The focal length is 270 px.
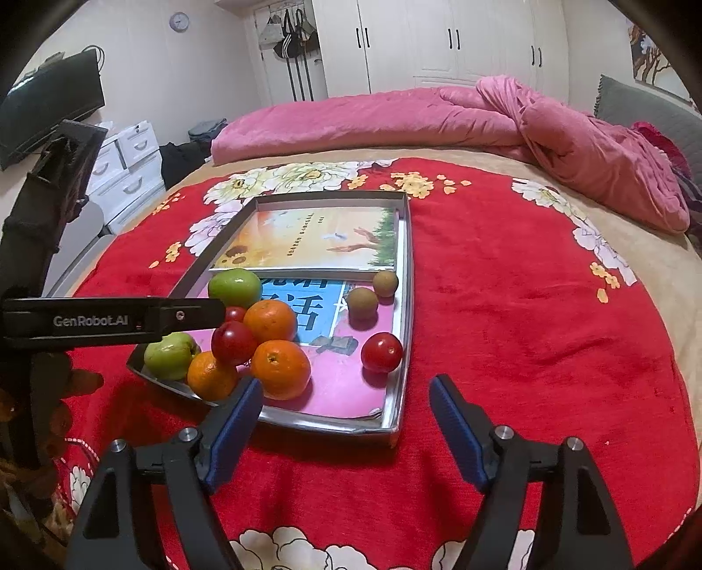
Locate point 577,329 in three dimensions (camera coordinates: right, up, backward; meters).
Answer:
(0.206, -0.020, -0.175)

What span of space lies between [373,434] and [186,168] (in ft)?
5.799

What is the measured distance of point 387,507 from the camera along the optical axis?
124 millimetres

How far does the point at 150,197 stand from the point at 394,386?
1621 mm

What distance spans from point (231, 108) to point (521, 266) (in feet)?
10.013

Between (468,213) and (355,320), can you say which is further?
(468,213)

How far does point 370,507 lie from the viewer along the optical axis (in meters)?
0.126

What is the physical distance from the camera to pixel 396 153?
1.841 feet

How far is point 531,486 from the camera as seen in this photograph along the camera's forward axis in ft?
0.356

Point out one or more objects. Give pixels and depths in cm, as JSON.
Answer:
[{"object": "pink quilt", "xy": [439, 119], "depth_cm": 54.2}, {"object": "metal tray", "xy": [406, 307], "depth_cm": 20.4}]

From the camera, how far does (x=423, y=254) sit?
0.272 m

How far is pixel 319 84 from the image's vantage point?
7.672ft

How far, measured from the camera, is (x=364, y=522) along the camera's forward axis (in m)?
0.119

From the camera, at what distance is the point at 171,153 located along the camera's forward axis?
1.170 metres

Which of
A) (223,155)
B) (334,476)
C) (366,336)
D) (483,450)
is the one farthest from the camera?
(223,155)

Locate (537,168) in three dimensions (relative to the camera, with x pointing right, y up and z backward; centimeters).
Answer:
(47.0, 34.4, -47.9)

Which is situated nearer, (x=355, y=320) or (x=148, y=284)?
(x=355, y=320)

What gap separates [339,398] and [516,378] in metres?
0.133
